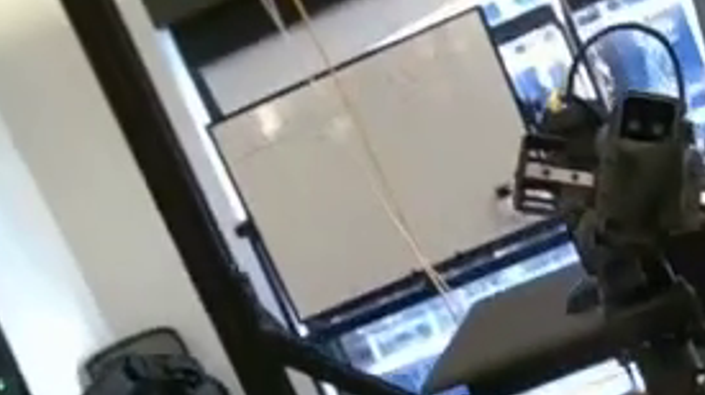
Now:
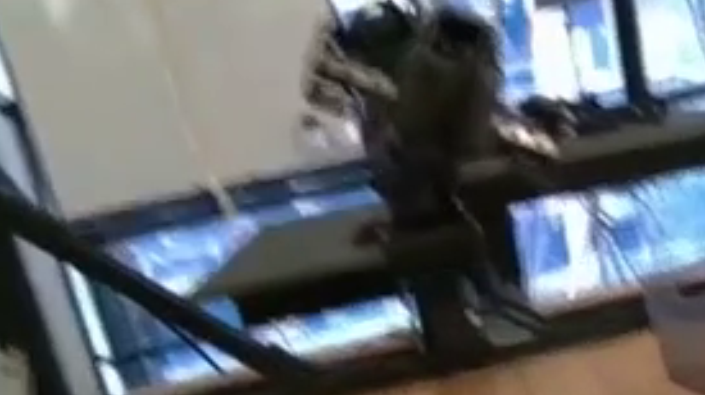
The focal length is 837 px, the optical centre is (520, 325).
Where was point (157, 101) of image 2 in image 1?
[366, 198]
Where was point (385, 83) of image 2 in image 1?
[584, 175]
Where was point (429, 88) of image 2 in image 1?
[628, 174]
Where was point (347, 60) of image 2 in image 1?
[546, 163]
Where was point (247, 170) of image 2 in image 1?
[454, 251]
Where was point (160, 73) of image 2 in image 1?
[364, 173]
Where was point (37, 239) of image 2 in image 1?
[299, 365]
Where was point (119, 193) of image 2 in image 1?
[345, 288]
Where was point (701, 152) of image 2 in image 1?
out of view
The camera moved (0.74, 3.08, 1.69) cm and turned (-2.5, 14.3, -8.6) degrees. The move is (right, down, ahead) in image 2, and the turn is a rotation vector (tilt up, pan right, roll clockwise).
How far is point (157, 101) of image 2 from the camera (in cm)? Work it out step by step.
Same point in image 1: (366, 198)
Lens distortion: small
Without the rotation = (366, 198) rotated by (2.5, -14.3, 8.6) degrees = (159, 108)
Shift in y = 108 - 101 = 7 px, too small to triangulate
Depth ≈ 313.5 cm
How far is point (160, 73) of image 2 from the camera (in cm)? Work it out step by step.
Same point in image 1: (364, 173)
Lens distortion: small
Without the rotation = (364, 173) rotated by (2.5, -14.3, 8.6) degrees = (161, 81)
Shift in y = 81 - 73 = 8 px, too small to triangulate
Depth ≈ 311.8 cm
